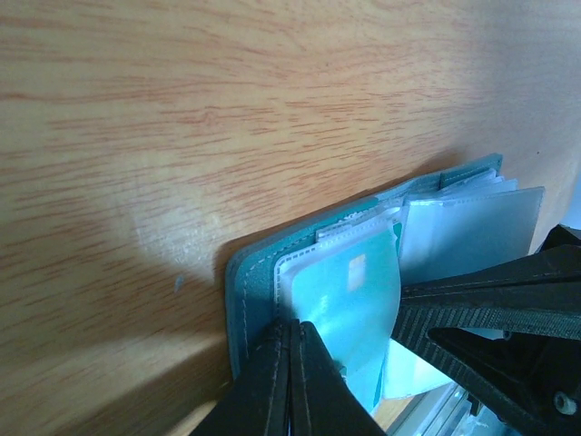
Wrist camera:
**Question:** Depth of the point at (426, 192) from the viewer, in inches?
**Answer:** 5.3 inches

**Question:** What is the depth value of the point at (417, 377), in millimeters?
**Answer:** 154 millimeters

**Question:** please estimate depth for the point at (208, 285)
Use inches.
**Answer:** 3.1 inches

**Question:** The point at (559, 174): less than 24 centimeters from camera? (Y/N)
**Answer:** N

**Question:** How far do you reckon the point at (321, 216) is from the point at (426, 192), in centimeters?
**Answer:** 5.7 centimeters

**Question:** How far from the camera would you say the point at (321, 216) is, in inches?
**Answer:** 3.9 inches

